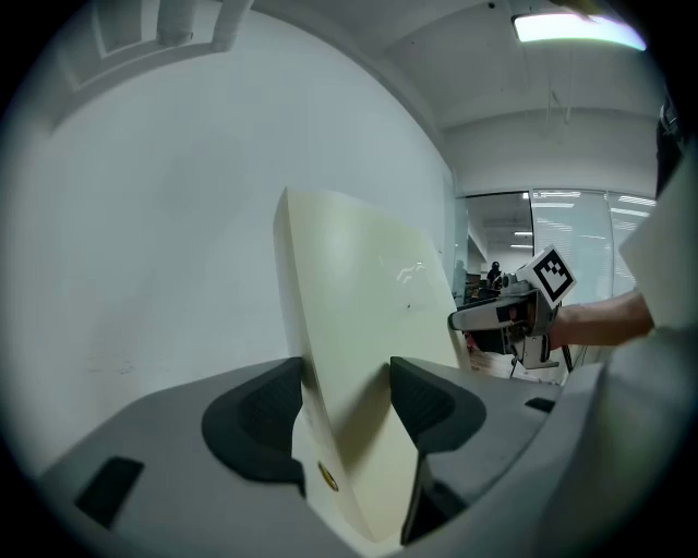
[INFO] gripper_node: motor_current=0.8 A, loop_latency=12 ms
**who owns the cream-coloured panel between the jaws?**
I can't tell who owns it from the photo.

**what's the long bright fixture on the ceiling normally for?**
lighting the room

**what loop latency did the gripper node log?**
It logged a loop latency of 12 ms.

**What's the depth to the surface at <408, 423>?**
I'd say 6.9 centimetres.

**Please report the distance between the lens and the surface at <399, 411>.**
It's about 7.9 centimetres away.

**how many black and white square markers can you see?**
just one

**Which of the surface at <448, 210> and the spot at pixel <360, 360> is at the front, depth-wise?**
Should be the spot at pixel <360, 360>.

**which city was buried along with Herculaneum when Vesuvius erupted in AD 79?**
Pompeii

